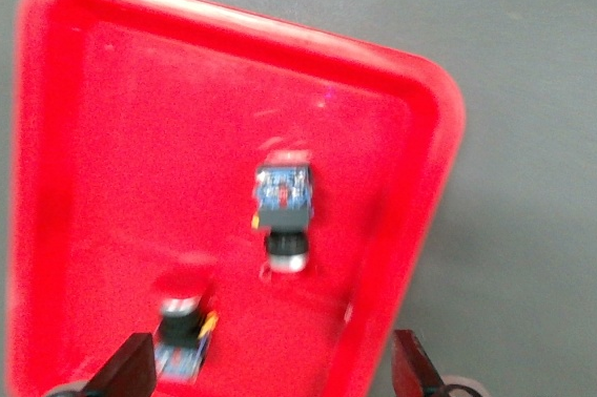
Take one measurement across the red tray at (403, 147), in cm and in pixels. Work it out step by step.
True size ≈ 26.6 cm
Opposite edges: (12, 182), (407, 284)
Apparent size = √((407 - 12)² + (284 - 182)²) = 408 px
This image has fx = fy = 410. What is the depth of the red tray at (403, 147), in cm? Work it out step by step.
Depth = focal length · true size / apparent size = 410 · 26.6 / 408 = 26.7 cm
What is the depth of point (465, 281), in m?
0.282
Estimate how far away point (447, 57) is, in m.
0.243
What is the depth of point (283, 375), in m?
0.315
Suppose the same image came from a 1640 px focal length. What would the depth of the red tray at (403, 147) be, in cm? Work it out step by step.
Depth = focal length · true size / apparent size = 1640 · 26.6 / 408 = 106.9 cm
